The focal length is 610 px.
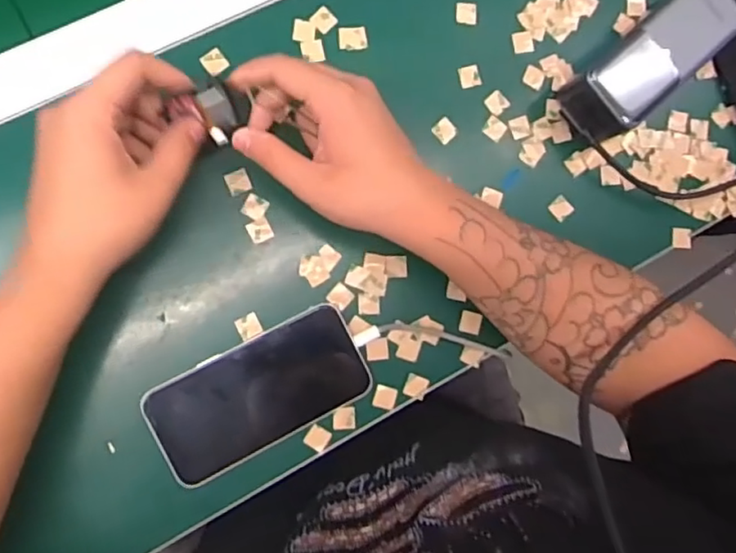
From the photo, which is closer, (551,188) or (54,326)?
(54,326)

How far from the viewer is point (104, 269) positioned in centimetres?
33.9

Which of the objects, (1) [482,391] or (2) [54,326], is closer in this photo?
(2) [54,326]

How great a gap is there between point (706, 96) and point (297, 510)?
0.445m

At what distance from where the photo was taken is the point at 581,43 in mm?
478

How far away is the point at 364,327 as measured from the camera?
43.6cm

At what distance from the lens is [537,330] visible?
0.405 metres

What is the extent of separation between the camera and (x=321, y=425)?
0.434 meters

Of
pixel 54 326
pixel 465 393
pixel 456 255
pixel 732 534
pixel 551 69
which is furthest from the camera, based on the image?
pixel 465 393

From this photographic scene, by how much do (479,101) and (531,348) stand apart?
189 millimetres

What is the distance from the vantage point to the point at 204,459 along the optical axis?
41.0 centimetres

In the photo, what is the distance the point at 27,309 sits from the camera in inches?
12.64

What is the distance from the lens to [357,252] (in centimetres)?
44.3

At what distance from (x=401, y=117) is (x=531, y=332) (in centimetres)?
18.1

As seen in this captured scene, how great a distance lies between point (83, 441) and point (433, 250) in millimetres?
260

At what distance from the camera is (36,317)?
323mm

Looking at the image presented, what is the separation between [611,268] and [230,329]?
0.858 ft

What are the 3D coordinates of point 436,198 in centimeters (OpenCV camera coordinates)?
(4.2, -4.8, 37.4)

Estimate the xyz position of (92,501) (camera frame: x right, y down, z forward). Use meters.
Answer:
(-0.179, 0.145, 0.397)

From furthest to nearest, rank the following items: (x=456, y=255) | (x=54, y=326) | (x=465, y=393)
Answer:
(x=465, y=393)
(x=456, y=255)
(x=54, y=326)

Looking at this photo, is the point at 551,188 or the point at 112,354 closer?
the point at 112,354

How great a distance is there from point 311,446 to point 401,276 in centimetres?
13.7

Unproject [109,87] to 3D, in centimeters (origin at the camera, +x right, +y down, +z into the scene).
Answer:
(-13.9, -10.2, 33.0)
